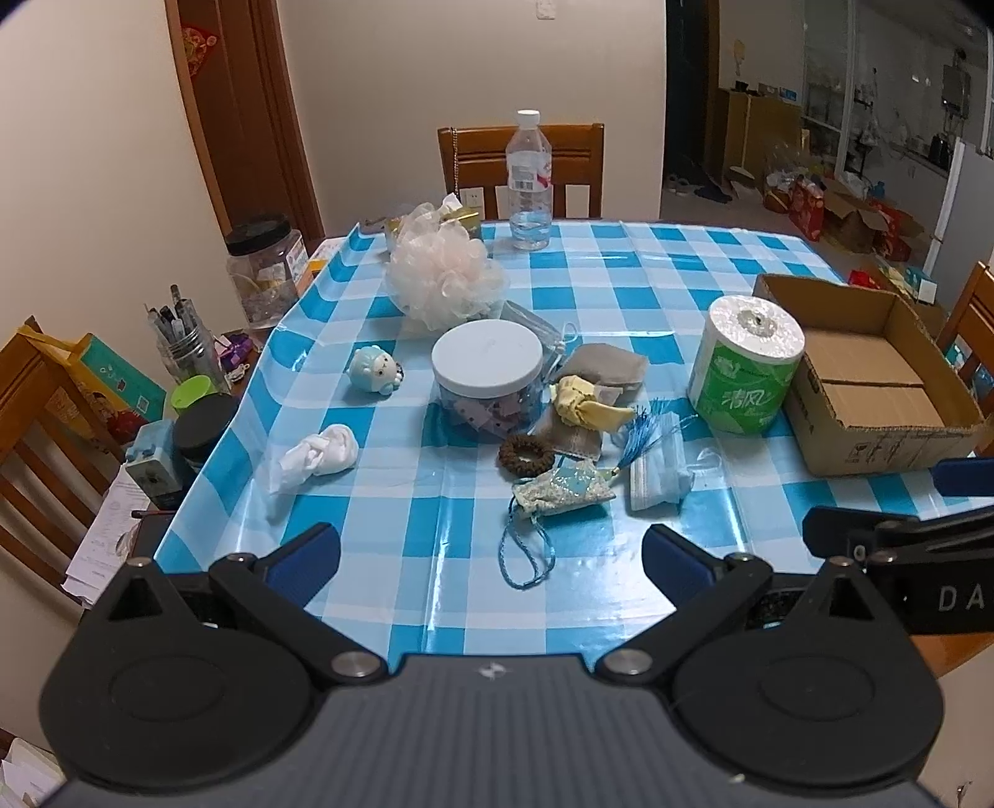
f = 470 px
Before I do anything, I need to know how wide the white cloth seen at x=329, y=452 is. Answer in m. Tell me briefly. Somewhere near 0.034 m.
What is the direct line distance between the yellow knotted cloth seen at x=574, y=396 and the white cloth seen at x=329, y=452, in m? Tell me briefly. approx 0.221 m
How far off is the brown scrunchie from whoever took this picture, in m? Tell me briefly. 0.408 m from the camera.
